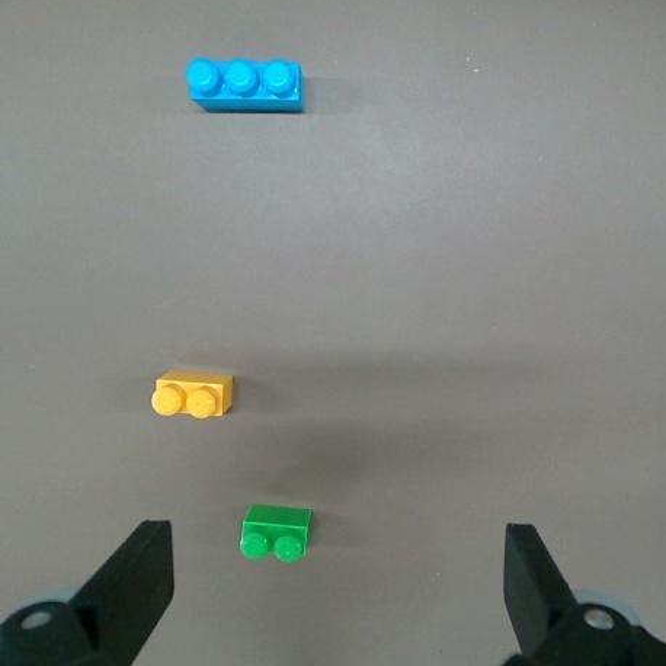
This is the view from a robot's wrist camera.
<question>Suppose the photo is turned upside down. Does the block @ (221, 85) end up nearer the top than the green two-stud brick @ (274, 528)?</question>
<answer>no</answer>
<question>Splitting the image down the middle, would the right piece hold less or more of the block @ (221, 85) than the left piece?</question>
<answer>less</answer>
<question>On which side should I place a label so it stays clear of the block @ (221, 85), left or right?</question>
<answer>right</answer>
